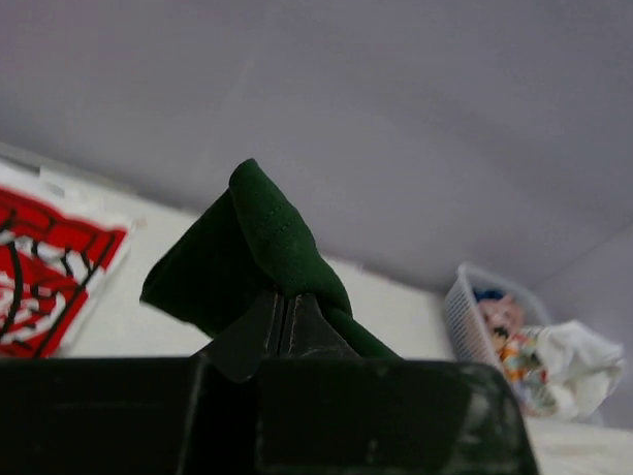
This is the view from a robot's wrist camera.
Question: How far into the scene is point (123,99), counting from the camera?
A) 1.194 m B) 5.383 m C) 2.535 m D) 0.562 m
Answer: D

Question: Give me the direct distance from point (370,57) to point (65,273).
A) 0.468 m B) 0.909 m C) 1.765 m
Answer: A

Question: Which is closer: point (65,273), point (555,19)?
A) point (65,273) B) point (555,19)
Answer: A

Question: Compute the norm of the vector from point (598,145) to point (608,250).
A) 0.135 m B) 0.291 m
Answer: B

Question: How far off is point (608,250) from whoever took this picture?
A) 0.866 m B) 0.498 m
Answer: A

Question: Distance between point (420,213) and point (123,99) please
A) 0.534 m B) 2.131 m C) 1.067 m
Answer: A

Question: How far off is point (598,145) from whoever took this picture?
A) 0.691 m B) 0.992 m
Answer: A

